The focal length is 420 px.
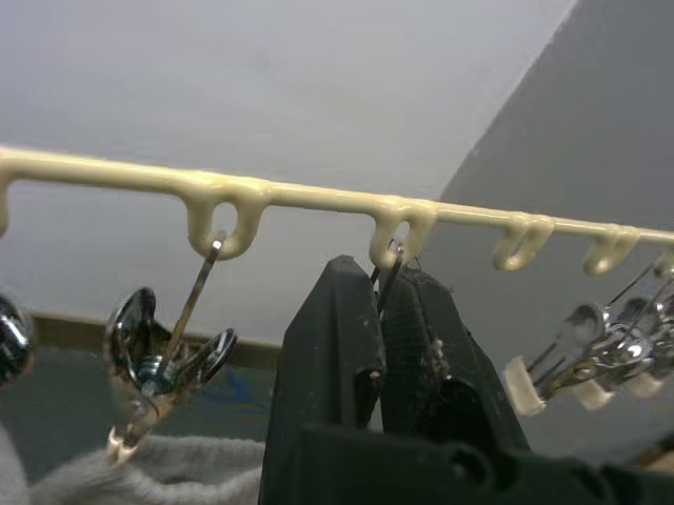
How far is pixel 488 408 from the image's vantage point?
6.0 cm

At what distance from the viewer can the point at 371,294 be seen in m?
0.079

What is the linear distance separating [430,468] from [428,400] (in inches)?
0.59

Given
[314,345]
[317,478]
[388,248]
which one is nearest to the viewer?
[317,478]

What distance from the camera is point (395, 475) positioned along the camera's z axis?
0.159 ft

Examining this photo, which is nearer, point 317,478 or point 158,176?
point 317,478

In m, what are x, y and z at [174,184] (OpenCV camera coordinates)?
(-0.030, -0.013, 0.076)

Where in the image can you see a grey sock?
(138,473)

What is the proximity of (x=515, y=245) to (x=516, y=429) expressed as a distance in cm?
6.6

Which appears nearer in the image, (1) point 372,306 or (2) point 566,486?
(2) point 566,486

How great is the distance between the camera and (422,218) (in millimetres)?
90

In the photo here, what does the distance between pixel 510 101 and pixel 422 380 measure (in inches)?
35.00

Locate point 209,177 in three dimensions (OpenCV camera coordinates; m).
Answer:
(-0.024, -0.014, 0.078)

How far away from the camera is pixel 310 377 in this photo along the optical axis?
0.063 metres

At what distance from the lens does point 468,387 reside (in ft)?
0.204

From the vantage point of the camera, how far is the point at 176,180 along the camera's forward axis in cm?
7.6

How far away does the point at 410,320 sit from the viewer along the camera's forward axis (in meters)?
0.075
